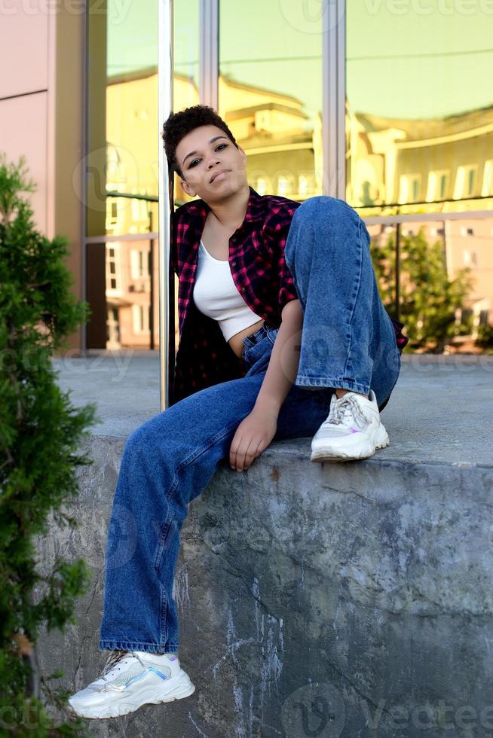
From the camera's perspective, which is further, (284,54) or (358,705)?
(284,54)

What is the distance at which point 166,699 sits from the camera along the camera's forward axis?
1574mm

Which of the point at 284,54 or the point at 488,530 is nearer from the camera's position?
the point at 488,530

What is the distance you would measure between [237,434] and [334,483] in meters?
0.25

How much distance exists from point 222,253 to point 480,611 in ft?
3.59

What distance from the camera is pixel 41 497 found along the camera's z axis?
1266 millimetres

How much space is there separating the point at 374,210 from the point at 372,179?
0.66 feet

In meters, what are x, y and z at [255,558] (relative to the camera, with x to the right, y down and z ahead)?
(0.02, 0.44, 1.81)

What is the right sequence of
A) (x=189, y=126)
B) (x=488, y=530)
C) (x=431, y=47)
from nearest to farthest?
(x=488, y=530)
(x=189, y=126)
(x=431, y=47)

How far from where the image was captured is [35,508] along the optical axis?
4.17 ft

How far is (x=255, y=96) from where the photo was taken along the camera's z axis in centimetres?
545

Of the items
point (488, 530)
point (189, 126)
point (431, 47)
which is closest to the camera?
point (488, 530)

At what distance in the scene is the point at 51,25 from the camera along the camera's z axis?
5637mm

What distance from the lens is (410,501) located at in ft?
5.26

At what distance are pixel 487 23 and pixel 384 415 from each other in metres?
3.51

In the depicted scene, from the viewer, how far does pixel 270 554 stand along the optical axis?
1789mm

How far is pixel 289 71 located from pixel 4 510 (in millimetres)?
4697

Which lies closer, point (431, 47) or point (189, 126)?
point (189, 126)

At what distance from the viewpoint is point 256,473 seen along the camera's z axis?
5.88 ft

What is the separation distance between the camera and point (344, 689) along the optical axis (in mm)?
1684

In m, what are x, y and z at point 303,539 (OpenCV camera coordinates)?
(0.13, 0.38, 1.74)

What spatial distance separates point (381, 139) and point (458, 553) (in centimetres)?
407

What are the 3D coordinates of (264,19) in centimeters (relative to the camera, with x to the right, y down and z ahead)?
(12, -241, 536)
